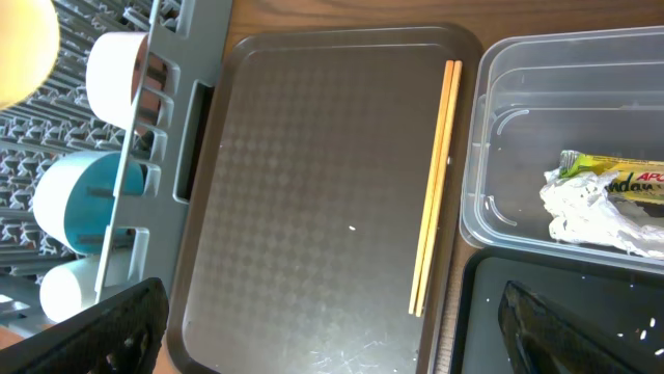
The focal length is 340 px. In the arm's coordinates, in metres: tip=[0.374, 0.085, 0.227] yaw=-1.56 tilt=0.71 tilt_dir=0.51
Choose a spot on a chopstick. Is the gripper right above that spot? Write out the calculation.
Chopstick: pixel (452, 67)
Spot straight below the gripper: (426, 267)
Error right in the image ≈ 0.033 m
Error up in the image ≈ 0.186 m
Image right, in the arm's axes = (cos(yaw), sin(yaw)) = (cos(-1.56), sin(-1.56)) = (0.011, -1.000)
Image up, in the arm's axes = (-sin(yaw), cos(yaw)) = (1.000, 0.011)
Move = error right × image right + error up × image up = 0.033 × (0.011, -1.000) + 0.186 × (1.000, 0.011) = (0.186, -0.031) m
New position = tip + move = (0.374, 0.085) + (0.186, -0.031) = (0.560, 0.054) m
Distance to move = √(0.186² + (-0.031)²) = 0.189 m
Lined up (within 0.02 m)? 0.189 ≥ 0.02, so no
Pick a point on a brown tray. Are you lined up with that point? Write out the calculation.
Brown tray: pixel (292, 294)
Spot straight below the gripper: (426, 267)
Error right in the image ≈ -0.137 m
Error up in the image ≈ -0.031 m
Image right, in the arm's axes = (cos(yaw), sin(yaw)) = (cos(-1.56), sin(-1.56)) = (0.011, -1.000)
Image up, in the arm's axes = (-sin(yaw), cos(yaw)) = (1.000, 0.011)
Move = error right × image right + error up × image up = -0.137 × (0.011, -1.000) + (-0.031) × (1.000, 0.011) = (-0.033, 0.137) m
New position = tip + move = (0.374, 0.085) + (-0.033, 0.137) = (0.341, 0.222) m
Distance to move = √((-0.033)² + 0.137²) = 0.141 m
Lined up (within 0.02 m)? 0.141 ≥ 0.02, so no
